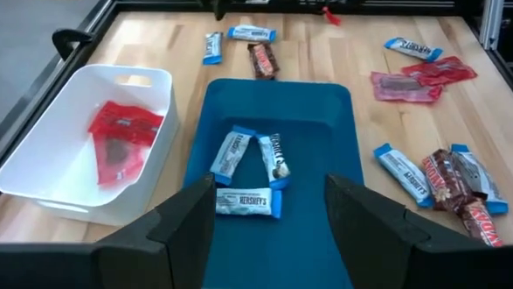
**Give the sideways direction in the photo in which the white tray seen at x=85, y=88 must be moved to align with the gripper. Answer in JSON.**
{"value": "right"}

**Is the blue tray seen at x=313, y=116 located at a straight-line distance greater than 70 centimetres from the gripper's fingertips? Answer in JSON.**
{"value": false}

